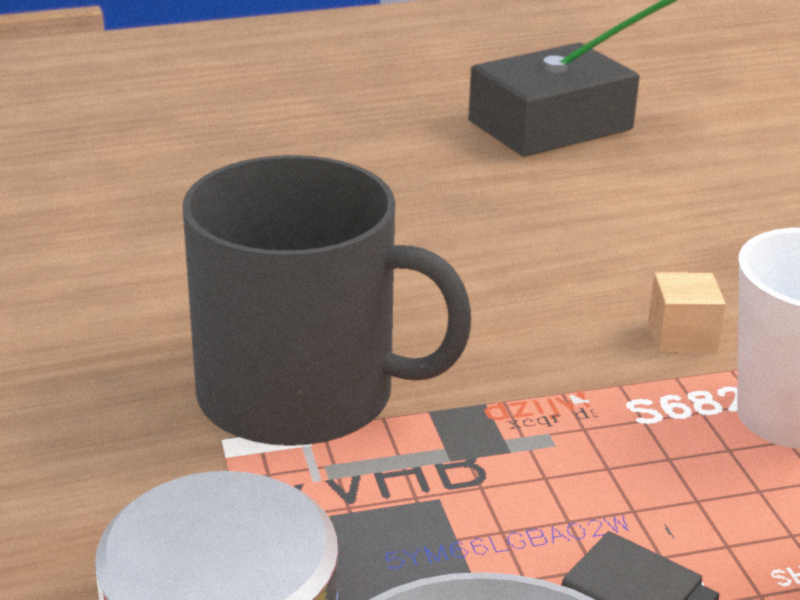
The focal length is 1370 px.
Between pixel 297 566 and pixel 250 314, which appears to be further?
pixel 250 314

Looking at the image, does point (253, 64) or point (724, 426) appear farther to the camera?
point (253, 64)

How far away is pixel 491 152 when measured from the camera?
2.747ft

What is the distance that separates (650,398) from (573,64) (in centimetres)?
30.1

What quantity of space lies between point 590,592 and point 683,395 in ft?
0.498

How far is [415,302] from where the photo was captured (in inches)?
27.10

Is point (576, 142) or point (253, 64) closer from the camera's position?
point (576, 142)

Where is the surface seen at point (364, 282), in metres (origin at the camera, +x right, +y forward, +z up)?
(-0.014, 0.558, 0.007)

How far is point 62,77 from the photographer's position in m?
0.922

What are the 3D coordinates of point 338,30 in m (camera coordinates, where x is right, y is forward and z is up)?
(-0.045, 1.007, 0.199)

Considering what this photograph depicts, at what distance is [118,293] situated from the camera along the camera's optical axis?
0.690 meters

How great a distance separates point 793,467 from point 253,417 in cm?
23.0

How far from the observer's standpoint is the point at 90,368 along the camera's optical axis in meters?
0.633

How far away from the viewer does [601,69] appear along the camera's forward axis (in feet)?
2.773

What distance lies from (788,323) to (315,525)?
210 millimetres

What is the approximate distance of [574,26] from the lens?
1024 mm

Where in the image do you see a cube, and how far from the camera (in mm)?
[686, 312], 642 mm

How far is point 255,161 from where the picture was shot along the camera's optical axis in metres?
0.604
